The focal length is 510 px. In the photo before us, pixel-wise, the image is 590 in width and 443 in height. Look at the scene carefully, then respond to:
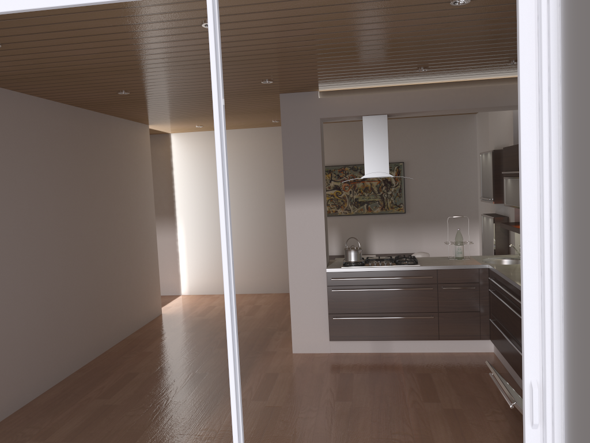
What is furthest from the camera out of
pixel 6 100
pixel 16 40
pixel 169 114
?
pixel 169 114

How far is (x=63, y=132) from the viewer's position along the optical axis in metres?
5.13

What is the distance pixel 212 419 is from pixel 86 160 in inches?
124

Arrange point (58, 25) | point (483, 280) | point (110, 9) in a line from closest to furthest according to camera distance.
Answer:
point (110, 9)
point (58, 25)
point (483, 280)

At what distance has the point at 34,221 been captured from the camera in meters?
4.63

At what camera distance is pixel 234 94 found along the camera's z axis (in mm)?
5131

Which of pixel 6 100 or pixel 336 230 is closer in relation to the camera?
pixel 6 100

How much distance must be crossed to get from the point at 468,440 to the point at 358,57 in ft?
9.24

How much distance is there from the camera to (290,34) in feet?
10.3

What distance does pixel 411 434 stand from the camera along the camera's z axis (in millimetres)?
3583

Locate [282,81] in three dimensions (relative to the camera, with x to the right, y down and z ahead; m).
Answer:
(-0.12, -1.25, 4.58)

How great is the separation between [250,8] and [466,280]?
349 centimetres

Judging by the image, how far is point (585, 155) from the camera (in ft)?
5.42

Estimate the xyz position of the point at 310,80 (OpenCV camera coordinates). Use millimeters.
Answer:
(137, -1265, 4589)

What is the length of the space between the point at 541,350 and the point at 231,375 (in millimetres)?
1106

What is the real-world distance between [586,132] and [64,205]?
15.5ft

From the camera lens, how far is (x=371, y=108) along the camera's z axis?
509 cm

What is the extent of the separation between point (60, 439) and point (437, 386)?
3.01m

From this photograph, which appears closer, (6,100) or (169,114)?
(6,100)

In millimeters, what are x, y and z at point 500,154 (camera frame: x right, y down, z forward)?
(2274, -743, 5656)

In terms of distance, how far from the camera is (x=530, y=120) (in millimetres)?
1716

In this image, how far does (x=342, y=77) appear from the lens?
4532 mm

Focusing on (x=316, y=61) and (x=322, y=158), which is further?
(x=322, y=158)
